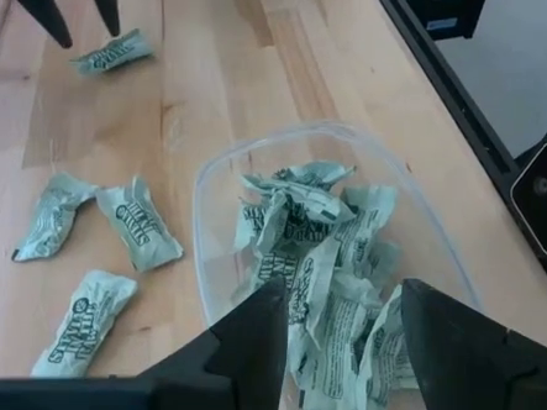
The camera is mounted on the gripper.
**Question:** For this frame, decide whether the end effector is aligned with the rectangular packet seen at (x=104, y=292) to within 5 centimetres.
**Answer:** no

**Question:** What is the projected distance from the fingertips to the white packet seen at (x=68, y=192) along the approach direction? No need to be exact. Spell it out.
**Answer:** thirteen centimetres

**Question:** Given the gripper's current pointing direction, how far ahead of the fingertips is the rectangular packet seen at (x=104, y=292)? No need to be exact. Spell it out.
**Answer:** seven centimetres

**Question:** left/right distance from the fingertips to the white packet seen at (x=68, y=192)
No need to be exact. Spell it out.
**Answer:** fifteen centimetres to the left

